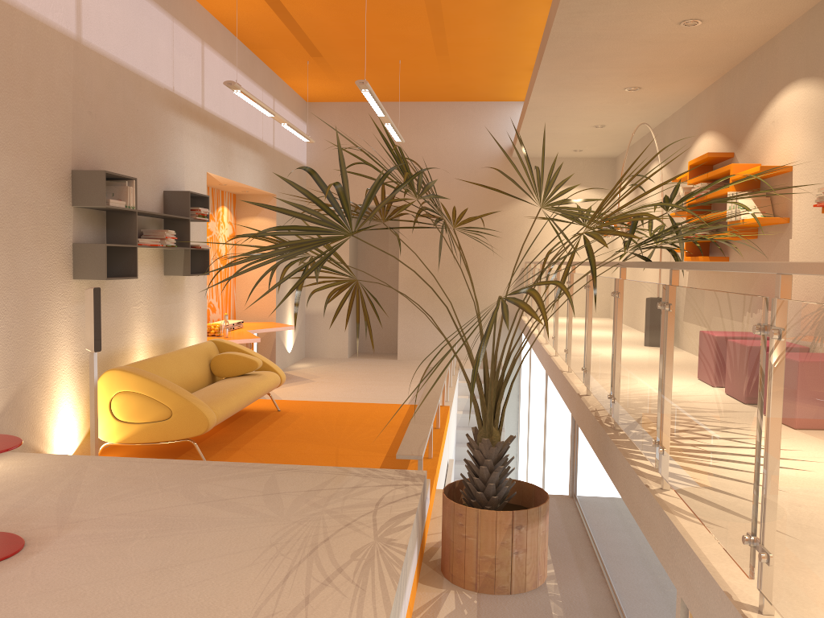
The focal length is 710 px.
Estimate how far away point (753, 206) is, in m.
5.339
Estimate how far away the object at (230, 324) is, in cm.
929.7
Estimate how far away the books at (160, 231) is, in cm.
622.4
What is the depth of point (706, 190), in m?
6.293
